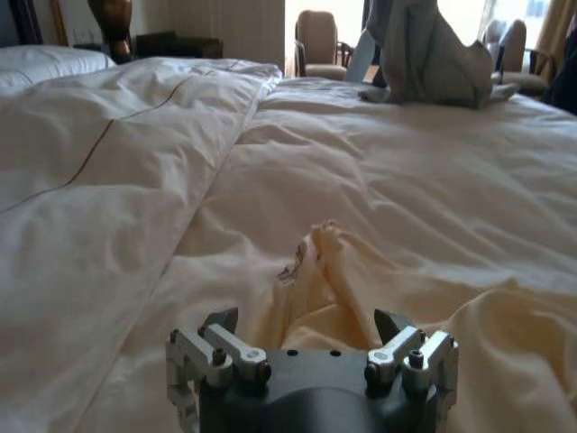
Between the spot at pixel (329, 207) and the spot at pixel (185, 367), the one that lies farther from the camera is the spot at pixel (329, 207).
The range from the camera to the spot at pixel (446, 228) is 422 mm.
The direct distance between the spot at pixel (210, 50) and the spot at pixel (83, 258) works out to 2542 mm.
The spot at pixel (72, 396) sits 215 mm from the camera.
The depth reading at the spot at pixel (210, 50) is 2498 mm.
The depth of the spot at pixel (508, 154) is 616 mm.
